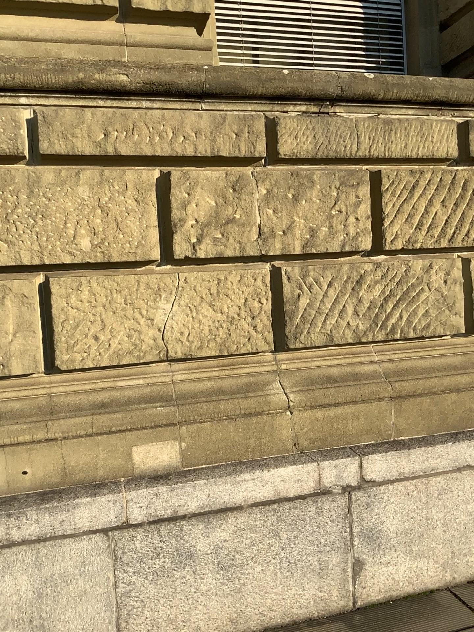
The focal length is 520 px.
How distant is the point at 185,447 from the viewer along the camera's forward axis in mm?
2561

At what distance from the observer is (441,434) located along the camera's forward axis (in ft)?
9.57

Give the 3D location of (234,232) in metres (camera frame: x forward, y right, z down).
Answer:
(2.69, -0.01, -0.39)

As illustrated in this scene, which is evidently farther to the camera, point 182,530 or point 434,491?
point 434,491

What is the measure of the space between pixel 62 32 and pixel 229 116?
3.01 feet

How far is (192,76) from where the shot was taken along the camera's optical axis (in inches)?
103

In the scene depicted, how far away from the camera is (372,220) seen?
2875 millimetres

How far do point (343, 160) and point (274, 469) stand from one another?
1.66 meters

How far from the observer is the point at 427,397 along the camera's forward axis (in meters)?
2.91

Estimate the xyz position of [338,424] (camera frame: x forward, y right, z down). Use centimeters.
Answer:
(277, 54, 61)

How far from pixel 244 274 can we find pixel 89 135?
3.30 ft

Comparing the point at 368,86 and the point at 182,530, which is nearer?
the point at 182,530

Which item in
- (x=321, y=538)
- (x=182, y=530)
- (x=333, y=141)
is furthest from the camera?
(x=333, y=141)

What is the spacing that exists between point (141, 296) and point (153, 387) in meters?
0.46

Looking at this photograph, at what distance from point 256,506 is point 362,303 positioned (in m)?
1.21

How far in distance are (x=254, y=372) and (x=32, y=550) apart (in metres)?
1.30

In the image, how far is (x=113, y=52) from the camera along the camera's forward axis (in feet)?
8.49

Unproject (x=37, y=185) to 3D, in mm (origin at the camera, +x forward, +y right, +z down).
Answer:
(2430, -922, -574)

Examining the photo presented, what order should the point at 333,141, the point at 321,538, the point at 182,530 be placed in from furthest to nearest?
1. the point at 333,141
2. the point at 321,538
3. the point at 182,530

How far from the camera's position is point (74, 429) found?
2.43m

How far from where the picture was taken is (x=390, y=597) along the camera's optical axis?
273cm

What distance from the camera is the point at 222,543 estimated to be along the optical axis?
8.13ft
